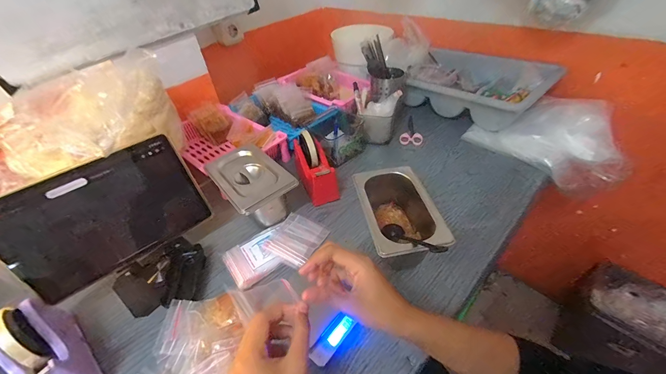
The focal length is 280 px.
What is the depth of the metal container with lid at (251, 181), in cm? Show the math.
Opposite edges: (212, 160), (285, 219)
Actual span: about 18.4 cm
Span in pixels = sqrt((285 - 212)^2 + (219 - 160)^2) = 94 px
Distance = focal length * actual span / span in pixels = 280 * 18.4 / 94 = 54.8 cm
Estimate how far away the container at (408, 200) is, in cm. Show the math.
Opposite edges: (389, 167), (417, 252)
Actual span: about 15.3 cm
Span in pixels = sqrt((417 - 389)^2 + (252 - 167)^2) = 89 px
Distance = focal length * actual span / span in pixels = 280 * 15.3 / 89 = 48.1 cm
